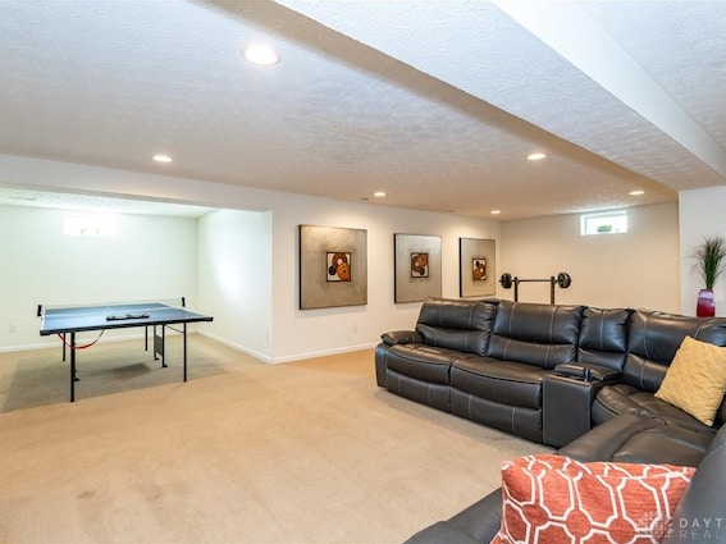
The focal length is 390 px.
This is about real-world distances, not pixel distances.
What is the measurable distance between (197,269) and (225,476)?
643cm

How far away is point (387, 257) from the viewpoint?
6.75m

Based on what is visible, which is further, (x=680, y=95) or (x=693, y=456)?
(x=680, y=95)

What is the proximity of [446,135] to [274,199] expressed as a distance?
9.67 ft

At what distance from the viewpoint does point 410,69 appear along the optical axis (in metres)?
2.16

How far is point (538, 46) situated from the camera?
1511 mm

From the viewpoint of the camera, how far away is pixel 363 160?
12.9 feet

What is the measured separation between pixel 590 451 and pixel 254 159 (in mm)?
3574

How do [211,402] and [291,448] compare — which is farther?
[211,402]

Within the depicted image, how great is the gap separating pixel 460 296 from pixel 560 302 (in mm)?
2188

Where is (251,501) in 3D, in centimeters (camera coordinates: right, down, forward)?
(-63, 129, 220)

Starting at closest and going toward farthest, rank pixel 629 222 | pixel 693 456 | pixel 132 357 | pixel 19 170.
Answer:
pixel 693 456, pixel 19 170, pixel 132 357, pixel 629 222

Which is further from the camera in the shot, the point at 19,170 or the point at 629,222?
the point at 629,222

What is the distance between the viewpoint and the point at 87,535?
6.33 feet

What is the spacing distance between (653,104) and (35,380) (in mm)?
6554

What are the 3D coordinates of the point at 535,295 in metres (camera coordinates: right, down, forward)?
(3.85, 0.51, 8.63)

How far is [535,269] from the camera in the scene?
8.53 meters

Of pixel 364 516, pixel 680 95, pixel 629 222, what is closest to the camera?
pixel 364 516

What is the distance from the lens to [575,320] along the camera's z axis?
3.33 meters

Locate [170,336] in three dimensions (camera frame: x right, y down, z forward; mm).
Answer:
(-3731, 1245, 7607)

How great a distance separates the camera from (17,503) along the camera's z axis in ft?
7.17

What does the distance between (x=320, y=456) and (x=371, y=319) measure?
12.7 ft

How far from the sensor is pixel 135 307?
621cm
